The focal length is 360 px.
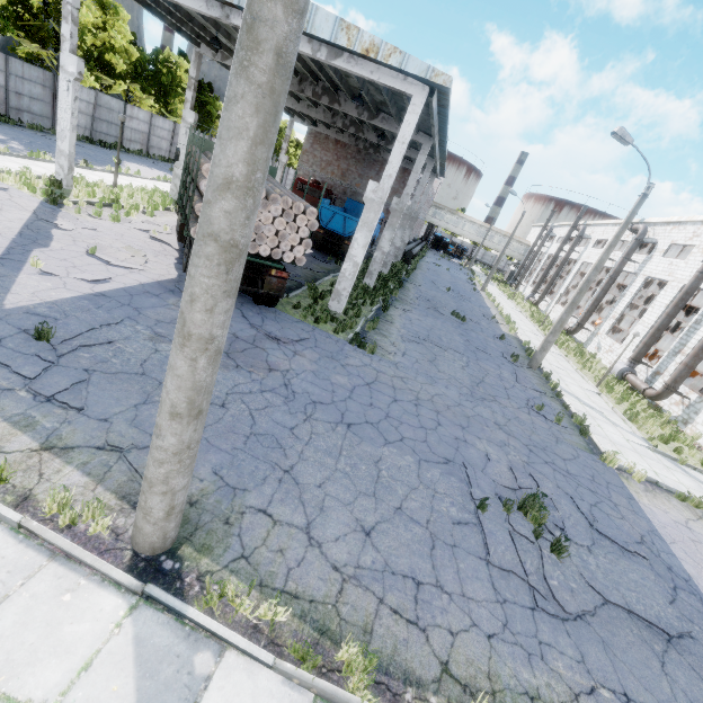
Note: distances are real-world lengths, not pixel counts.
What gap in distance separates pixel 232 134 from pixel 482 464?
26.8 ft

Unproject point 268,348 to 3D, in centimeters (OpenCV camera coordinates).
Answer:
(-218, -7, 948)

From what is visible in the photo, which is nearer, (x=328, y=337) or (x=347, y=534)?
(x=347, y=534)

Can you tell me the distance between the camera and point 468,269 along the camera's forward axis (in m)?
60.7

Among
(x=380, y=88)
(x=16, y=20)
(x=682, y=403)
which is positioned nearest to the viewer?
(x=380, y=88)

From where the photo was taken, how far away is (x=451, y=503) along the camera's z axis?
6.77 metres

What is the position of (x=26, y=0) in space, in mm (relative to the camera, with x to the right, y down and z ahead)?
(-22553, -24348, 25166)

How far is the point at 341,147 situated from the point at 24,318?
3040 centimetres

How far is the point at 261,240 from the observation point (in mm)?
10026

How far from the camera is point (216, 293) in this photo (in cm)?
289

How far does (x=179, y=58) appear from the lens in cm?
3728

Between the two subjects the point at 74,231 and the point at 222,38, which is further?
the point at 222,38

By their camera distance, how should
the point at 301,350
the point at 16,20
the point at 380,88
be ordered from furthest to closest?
the point at 16,20, the point at 380,88, the point at 301,350

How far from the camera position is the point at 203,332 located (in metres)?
3.01

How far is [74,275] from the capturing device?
29.7 ft

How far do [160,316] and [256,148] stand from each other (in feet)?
24.8

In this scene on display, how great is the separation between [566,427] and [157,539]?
1256cm

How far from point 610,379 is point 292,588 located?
2335 centimetres

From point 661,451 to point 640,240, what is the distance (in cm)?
2233

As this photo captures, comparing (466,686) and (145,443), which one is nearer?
(466,686)

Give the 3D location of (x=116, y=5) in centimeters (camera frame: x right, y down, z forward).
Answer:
(-1938, -2858, 2990)

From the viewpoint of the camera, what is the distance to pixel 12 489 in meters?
4.15

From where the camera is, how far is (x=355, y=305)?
1561 cm
